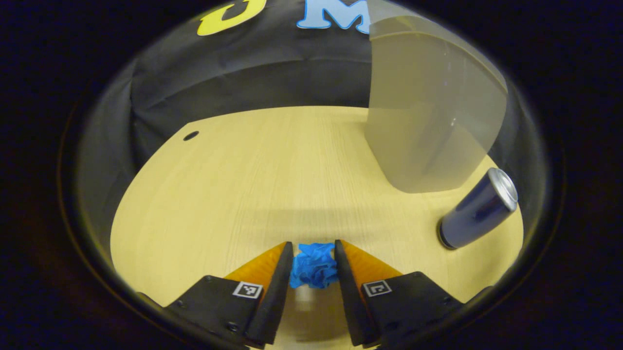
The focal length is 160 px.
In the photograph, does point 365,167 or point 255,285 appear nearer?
point 255,285

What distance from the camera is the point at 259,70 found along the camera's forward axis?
386 millimetres

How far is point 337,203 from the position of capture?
199 millimetres

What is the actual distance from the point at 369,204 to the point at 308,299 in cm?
15.0

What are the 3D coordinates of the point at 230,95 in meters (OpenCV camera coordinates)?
(-0.304, -0.367, 0.445)

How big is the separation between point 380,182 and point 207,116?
2.258 feet

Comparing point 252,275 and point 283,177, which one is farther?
point 283,177

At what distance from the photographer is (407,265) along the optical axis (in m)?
0.128

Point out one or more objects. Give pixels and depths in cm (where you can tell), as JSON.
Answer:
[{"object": "bin", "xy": [428, 112]}, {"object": "desktop", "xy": [233, 184], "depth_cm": 22.6}, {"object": "blue crumpled paper", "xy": [313, 265], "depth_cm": 12.2}]

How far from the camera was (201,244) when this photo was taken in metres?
0.150

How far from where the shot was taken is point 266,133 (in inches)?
13.40

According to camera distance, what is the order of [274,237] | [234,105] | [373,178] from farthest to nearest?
[234,105]
[373,178]
[274,237]

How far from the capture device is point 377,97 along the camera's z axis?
204 mm

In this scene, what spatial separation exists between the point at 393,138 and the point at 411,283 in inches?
7.74

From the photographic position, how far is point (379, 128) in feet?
0.738

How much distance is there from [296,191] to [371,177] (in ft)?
0.391

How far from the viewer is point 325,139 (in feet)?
1.032

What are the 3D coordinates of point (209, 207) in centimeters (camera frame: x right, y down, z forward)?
(-15.1, 4.5, 19.2)
